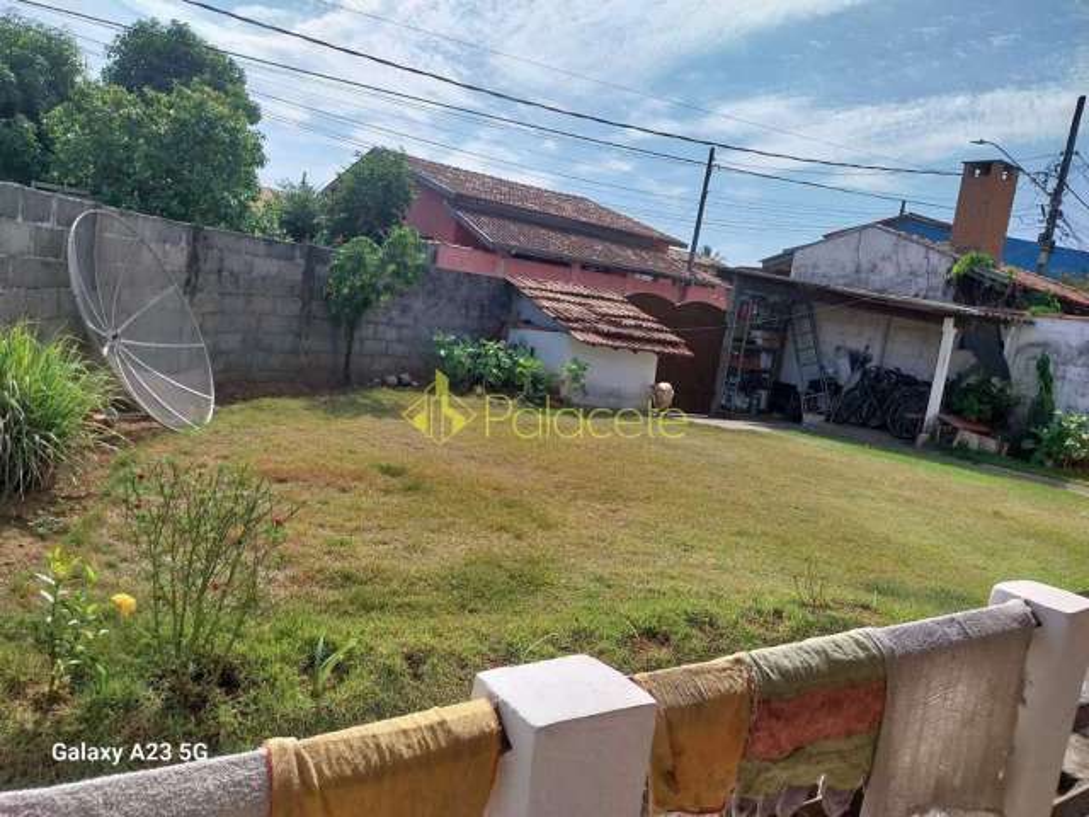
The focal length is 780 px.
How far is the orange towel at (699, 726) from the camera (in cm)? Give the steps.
Opposite edges: (693, 662), (693, 814)
True size ≈ 33.0 cm
Size in the image = 814 − 662 = 152 px
Distance from the camera = focal length × true size / size in the image = 780 × 33.0 / 152 = 169.3 cm
